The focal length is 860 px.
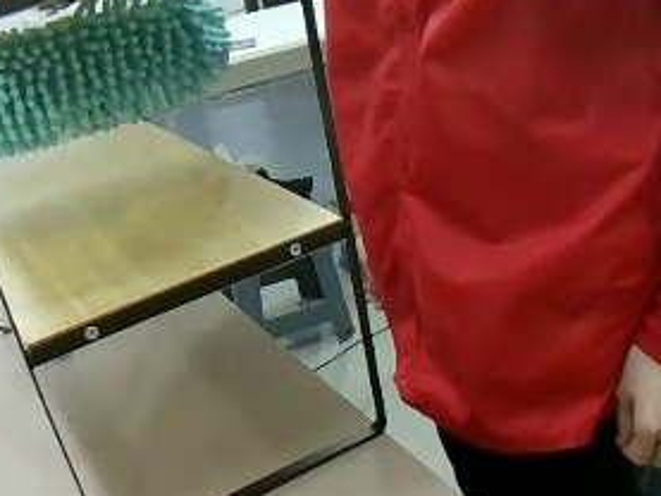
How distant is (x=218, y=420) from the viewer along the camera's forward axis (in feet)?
2.064

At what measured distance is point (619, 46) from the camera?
0.500m

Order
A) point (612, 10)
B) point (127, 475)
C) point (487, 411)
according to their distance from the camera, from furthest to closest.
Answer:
point (487, 411), point (127, 475), point (612, 10)

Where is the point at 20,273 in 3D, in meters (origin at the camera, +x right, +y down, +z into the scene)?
(-0.202, 0.013, 0.535)

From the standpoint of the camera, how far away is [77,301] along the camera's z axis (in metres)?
0.475

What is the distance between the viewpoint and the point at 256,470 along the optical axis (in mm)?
566

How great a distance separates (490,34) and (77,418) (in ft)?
1.410

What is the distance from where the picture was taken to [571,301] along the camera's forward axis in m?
0.563

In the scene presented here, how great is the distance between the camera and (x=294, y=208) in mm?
547

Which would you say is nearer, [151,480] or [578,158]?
[578,158]

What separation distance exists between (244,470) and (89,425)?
15.6 centimetres

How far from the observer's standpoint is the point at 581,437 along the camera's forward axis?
0.613 m

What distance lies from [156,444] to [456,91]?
13.00 inches

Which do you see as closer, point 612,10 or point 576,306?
point 612,10

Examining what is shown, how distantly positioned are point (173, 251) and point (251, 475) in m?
0.164

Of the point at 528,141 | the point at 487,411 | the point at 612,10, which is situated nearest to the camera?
the point at 612,10

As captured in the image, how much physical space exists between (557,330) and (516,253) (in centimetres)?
6.2

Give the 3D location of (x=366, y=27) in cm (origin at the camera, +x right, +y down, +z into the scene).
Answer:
(2.6, -16.7, 63.4)

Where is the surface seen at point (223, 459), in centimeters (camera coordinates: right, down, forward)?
(-7.6, 14.7, 58.4)

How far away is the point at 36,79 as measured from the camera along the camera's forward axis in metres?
0.638

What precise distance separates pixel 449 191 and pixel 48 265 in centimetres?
27.2

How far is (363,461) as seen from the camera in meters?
0.559
